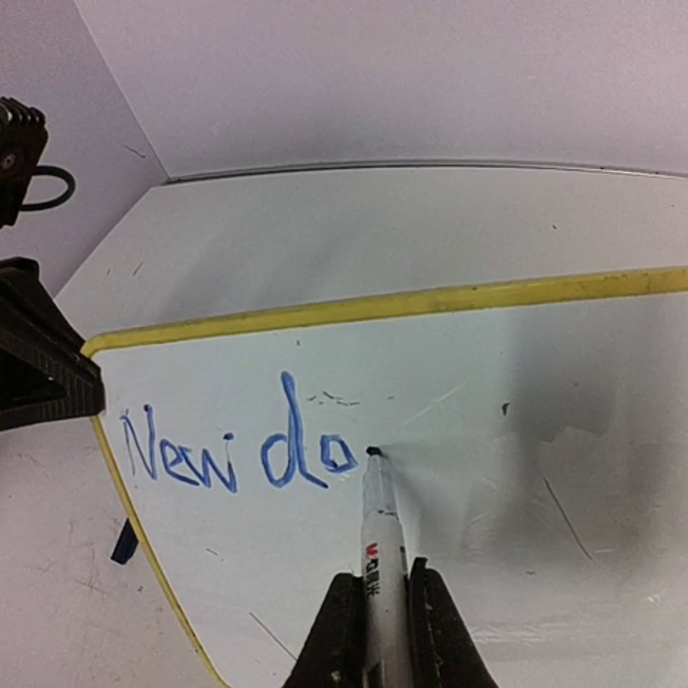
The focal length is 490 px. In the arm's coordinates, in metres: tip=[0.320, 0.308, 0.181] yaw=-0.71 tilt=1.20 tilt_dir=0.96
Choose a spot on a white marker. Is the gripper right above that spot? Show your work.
White marker: pixel (389, 670)
Spot straight below the gripper: (476, 663)
Gap right in the picture ≈ 0.005 m (measured parallel to the ground, though from here the point appears left of the landing spot)
Gap up in the picture ≈ -0.018 m
Picture right, in the arm's axes = (cos(yaw), sin(yaw)) = (cos(-0.71), sin(-0.71)) = (0.758, -0.652)
Picture up, in the arm's axes = (-sin(yaw), cos(yaw)) = (0.652, 0.758)
Move = gap right × picture right + gap up × picture up = 0.005 × (0.758, -0.652) + (-0.018) × (0.652, 0.758) = (-0.008, -0.017) m
New position = tip + move = (0.320, 0.308) + (-0.008, -0.017) = (0.312, 0.291) m
Distance to move = √((-0.008)² + (-0.017)²) = 0.019 m
Lined up (within 0.02 m)? 0.019 < 0.02, so yes
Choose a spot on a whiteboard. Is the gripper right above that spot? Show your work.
Whiteboard: pixel (625, 476)
Spot straight below the gripper: (476, 663)
Gap right in the picture ≈ 0.060 m
Gap up in the picture ≈ 0.032 m
Picture right, in the arm's axes = (cos(yaw), sin(yaw)) = (cos(-0.71), sin(-0.71)) = (0.758, -0.652)
Picture up, in the arm's axes = (-sin(yaw), cos(yaw)) = (0.652, 0.758)
Move = gap right × picture right + gap up × picture up = 0.060 × (0.758, -0.652) + 0.032 × (0.652, 0.758) = (0.066, -0.015) m
New position = tip + move = (0.320, 0.308) + (0.066, -0.015) = (0.386, 0.293) m
Distance to move = √(0.066² + (-0.015)²) = 0.068 m
Lined up (within 0.02 m)? 0.068 ≥ 0.02, so no
